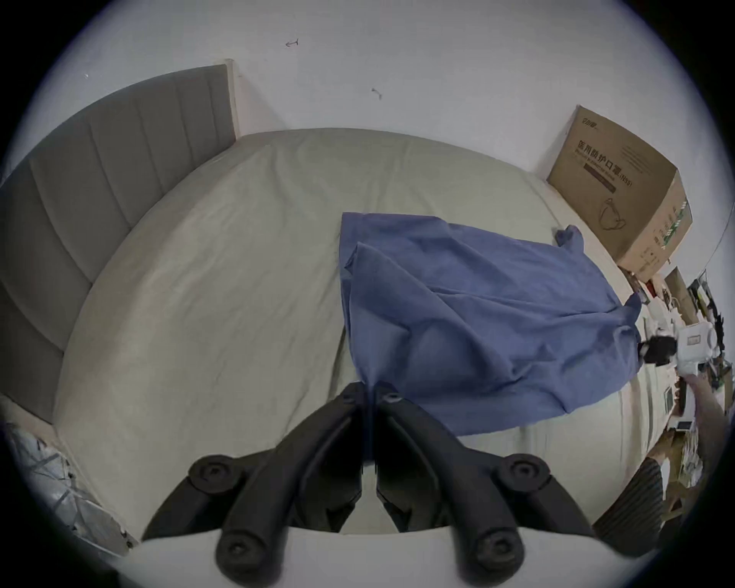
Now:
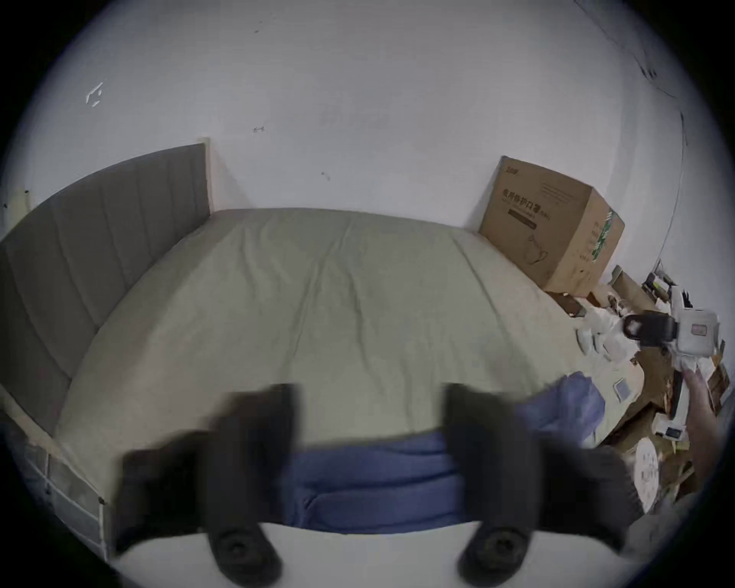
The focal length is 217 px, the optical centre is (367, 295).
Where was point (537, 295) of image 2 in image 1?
[613, 267]
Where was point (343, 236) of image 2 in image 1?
[404, 157]
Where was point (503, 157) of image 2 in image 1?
[579, 107]
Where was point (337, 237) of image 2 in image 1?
[397, 157]
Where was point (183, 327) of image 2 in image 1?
[182, 269]
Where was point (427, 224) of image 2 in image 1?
[495, 160]
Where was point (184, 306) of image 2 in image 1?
[188, 239]
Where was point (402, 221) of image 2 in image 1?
[468, 152]
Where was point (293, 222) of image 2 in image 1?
[339, 140]
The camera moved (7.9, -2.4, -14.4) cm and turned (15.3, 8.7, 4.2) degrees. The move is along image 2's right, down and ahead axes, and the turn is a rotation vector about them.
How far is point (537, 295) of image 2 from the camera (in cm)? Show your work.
Match in image 1: (613, 267)
Lens distortion: too large to triangulate
Estimated depth ≈ 68.3 cm
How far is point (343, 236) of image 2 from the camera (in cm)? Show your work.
Match in image 1: (404, 157)
Lens distortion: too large to triangulate
Estimated depth ≈ 76.2 cm
